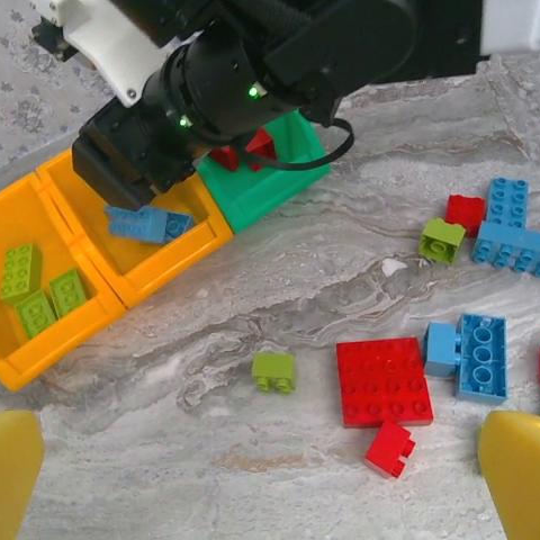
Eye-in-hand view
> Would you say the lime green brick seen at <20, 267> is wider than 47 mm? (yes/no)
No
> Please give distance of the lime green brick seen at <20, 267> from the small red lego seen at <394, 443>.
395 mm
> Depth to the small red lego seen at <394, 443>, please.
299 mm
